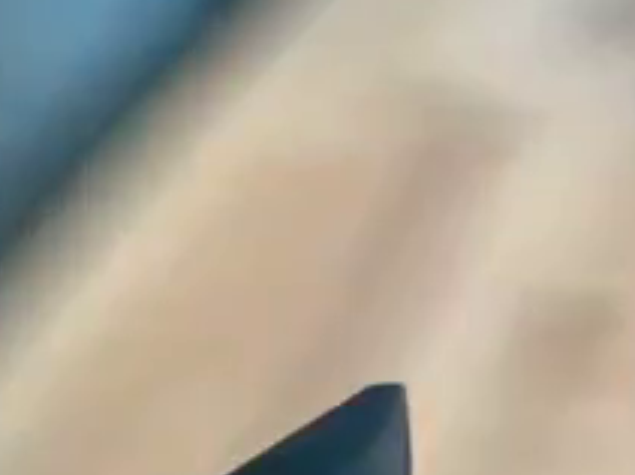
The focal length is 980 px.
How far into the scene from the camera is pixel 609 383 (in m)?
0.33

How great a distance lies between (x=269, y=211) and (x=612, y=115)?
156 mm

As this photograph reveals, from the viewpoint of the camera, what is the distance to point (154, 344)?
0.29 meters

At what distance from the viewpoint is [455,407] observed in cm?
30.6

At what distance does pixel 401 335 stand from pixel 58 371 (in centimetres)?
10.0

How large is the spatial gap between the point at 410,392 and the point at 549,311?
0.206 ft

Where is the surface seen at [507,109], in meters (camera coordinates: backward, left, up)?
(-0.374, -0.074, 0.050)

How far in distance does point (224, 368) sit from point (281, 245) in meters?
0.05

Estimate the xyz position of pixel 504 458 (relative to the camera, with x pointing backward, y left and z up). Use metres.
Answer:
(-0.301, -0.059, -0.070)

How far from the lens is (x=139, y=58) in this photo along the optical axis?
1.112 feet

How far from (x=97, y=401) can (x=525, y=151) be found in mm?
178

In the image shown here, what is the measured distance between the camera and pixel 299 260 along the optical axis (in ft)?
1.04

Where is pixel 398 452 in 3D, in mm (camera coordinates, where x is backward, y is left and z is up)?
(-98, -8, -22)

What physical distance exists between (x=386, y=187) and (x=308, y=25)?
0.232ft

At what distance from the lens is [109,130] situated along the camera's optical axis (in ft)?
1.06

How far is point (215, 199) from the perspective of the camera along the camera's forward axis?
1.052 feet

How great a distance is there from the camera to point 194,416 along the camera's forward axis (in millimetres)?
285

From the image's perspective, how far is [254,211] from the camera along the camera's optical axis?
1.056 feet
